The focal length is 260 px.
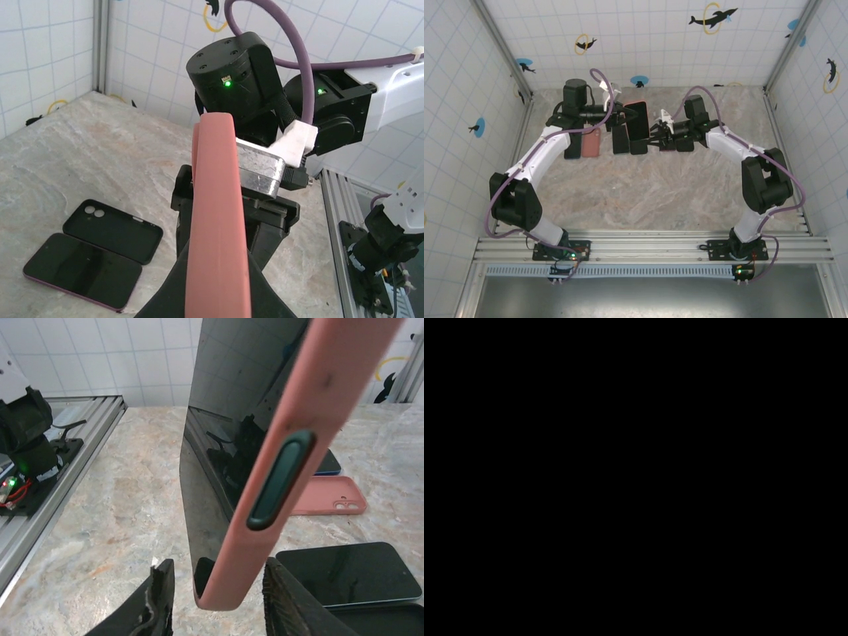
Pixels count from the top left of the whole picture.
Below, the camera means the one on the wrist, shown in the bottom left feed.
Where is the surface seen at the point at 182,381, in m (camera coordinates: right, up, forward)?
(-0.082, 0.246, 0.666)

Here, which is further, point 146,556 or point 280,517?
point 146,556

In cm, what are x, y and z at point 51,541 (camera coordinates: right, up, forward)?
(-22.6, -8.8, 35.5)

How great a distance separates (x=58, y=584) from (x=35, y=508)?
0.149 meters

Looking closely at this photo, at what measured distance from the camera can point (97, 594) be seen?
0.971 ft

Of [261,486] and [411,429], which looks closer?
[261,486]

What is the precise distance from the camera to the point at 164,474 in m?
0.450

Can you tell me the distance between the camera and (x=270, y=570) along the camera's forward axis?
0.270ft

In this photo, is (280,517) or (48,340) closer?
(280,517)

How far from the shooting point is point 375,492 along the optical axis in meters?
0.399

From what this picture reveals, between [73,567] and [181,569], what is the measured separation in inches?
5.44

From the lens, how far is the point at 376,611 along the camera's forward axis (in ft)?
0.873

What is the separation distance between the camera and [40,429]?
39.3cm

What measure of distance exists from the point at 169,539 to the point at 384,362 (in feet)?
2.137

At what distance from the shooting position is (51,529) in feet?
1.211

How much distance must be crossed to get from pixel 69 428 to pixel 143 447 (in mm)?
161

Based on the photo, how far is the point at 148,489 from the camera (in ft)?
1.390
